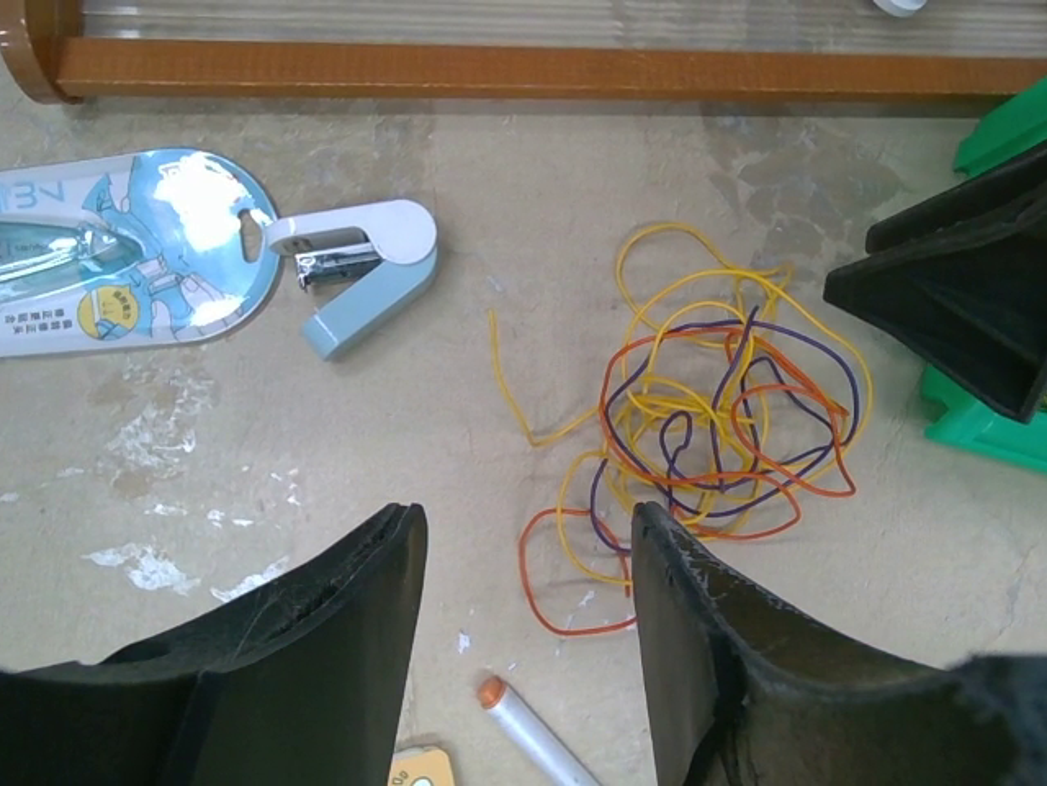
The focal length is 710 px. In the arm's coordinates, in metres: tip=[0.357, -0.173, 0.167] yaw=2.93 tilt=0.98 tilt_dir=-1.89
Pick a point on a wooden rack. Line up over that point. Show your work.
Wooden rack: pixel (69, 66)
Going straight down, the gripper lands at: (483, 509)
Offset right in the image ≈ -0.162 m
Offset up in the image ≈ 0.164 m
Image right, in the arm's axes = (cos(yaw), sin(yaw)) = (cos(2.93), sin(2.93)) = (-0.978, 0.210)
Image up, in the arm's axes = (-sin(yaw), cos(yaw)) = (-0.210, -0.978)
Move = offset right × image right + offset up × image up = -0.162 × (-0.978, 0.210) + 0.164 × (-0.210, -0.978) = (0.124, -0.194) m
Goal = tip + move = (0.357, -0.173) + (0.124, -0.194) = (0.481, -0.367) m
Distance to move = √(0.124² + (-0.194)²) = 0.230 m
Lined up already (within 0.02 m)? 0.230 ≥ 0.02, so no
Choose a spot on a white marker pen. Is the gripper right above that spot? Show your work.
White marker pen: pixel (503, 703)
Going straight down, the gripper lands at: (483, 509)
Offset right in the image ≈ 0.008 m
Offset up in the image ≈ -0.077 m
Image right, in the arm's axes = (cos(yaw), sin(yaw)) = (cos(2.93), sin(2.93)) = (-0.978, 0.210)
Image up, in the arm's axes = (-sin(yaw), cos(yaw)) = (-0.210, -0.978)
Move = offset right × image right + offset up × image up = 0.008 × (-0.978, 0.210) + (-0.077) × (-0.210, -0.978) = (0.008, 0.077) m
Goal = tip + move = (0.357, -0.173) + (0.008, 0.077) = (0.365, -0.096) m
Distance to move = √(0.008² + 0.077²) = 0.077 m
Lined up (within 0.02 m)? 0.077 ≥ 0.02, so no
